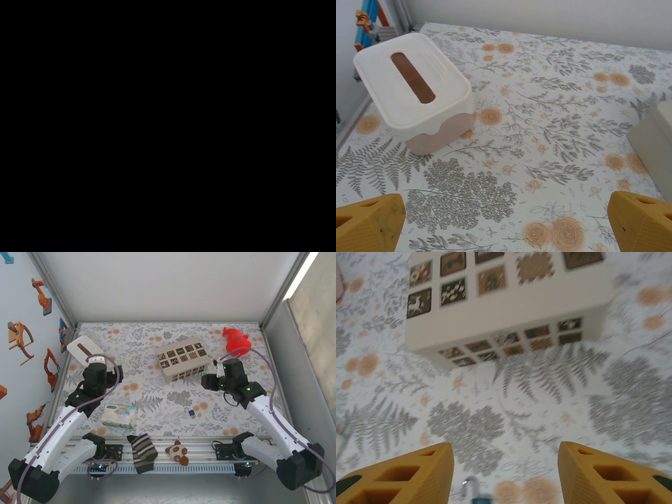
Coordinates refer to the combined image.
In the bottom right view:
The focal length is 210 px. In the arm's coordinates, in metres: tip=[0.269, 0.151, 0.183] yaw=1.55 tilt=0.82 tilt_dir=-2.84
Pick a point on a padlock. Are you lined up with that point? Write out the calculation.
Padlock: pixel (474, 491)
Where the gripper would land if it went straight down: (552, 446)
Offset right in the picture: about -0.102 m
Offset up in the picture: about -0.054 m
Picture right, in the arm's axes = (cos(yaw), sin(yaw)) = (cos(1.55), sin(1.55)) = (0.021, 1.000)
Picture up, in the arm's axes = (-sin(yaw), cos(yaw)) = (-1.000, 0.021)
Move = offset right * picture right + offset up * picture up = -0.102 * (0.021, 1.000) + (-0.054) * (-1.000, 0.021) = (0.052, -0.103) m
Goal = tip + move = (0.269, 0.151) + (0.052, -0.103) = (0.321, 0.048) m
Distance to move = sqrt(0.052^2 + (-0.103)^2) = 0.115 m
Lined up (within 0.02 m)? 0.115 >= 0.02, so no
